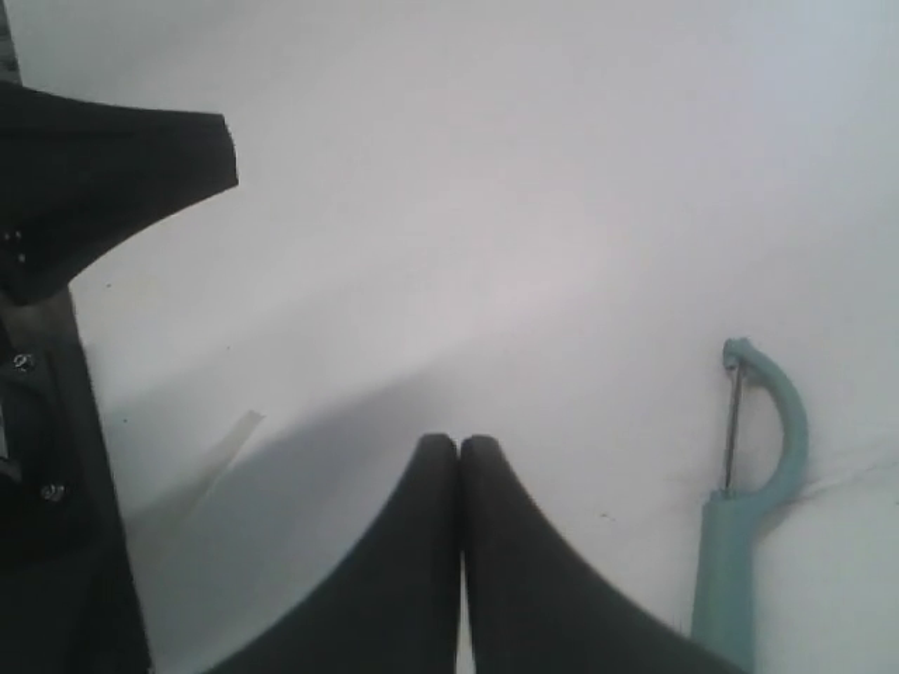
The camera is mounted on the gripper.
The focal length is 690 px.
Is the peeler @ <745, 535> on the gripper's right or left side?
Right.

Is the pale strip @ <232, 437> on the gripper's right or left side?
Left.

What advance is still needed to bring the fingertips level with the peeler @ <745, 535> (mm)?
114 mm.

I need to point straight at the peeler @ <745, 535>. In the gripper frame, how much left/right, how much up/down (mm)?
111 mm right, then 97 mm down.

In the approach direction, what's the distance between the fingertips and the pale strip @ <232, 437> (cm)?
19.0 cm.

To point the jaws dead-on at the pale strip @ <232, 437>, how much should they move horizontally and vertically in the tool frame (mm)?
102 mm left, then 100 mm down.

